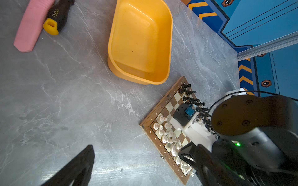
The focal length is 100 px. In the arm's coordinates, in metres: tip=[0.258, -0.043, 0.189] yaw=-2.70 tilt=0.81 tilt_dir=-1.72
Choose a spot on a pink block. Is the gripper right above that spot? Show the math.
Pink block: at (30, 27)
Spot straight below the gripper: (105, 127)
Offset right in the image ≈ -0.146 m
Offset up in the image ≈ 0.178 m
Image right, in the arm's axes = (cos(yaw), sin(yaw)) = (cos(-2.70), sin(-2.70)) = (-0.904, -0.427)
Image up, in the arm's axes = (-sin(yaw), cos(yaw)) = (0.427, -0.904)
Move = offset right × image right + offset up × image up = -0.146 × (-0.904, -0.427) + 0.178 × (0.427, -0.904) = (0.208, -0.099) m
Goal = tip + move = (0.258, -0.043) + (0.208, -0.099) = (0.466, -0.142) m
Distance to move = √(0.208² + (-0.099)²) = 0.230 m
Lined up (within 0.02 m)? 0.230 ≥ 0.02, so no
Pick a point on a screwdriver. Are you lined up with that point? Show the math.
Screwdriver: at (56, 17)
Spot straight below the gripper: (105, 127)
Offset right in the image ≈ -0.109 m
Offset up in the image ≈ 0.201 m
Image right, in the arm's axes = (cos(yaw), sin(yaw)) = (cos(-2.70), sin(-2.70)) = (-0.904, -0.427)
Image up, in the arm's axes = (-sin(yaw), cos(yaw)) = (0.427, -0.904)
Move = offset right × image right + offset up × image up = -0.109 × (-0.904, -0.427) + 0.201 × (0.427, -0.904) = (0.184, -0.135) m
Goal = tip + move = (0.258, -0.043) + (0.184, -0.135) = (0.442, -0.178) m
Distance to move = √(0.184² + (-0.135)²) = 0.228 m
Lined up (within 0.02 m)? 0.228 ≥ 0.02, so no
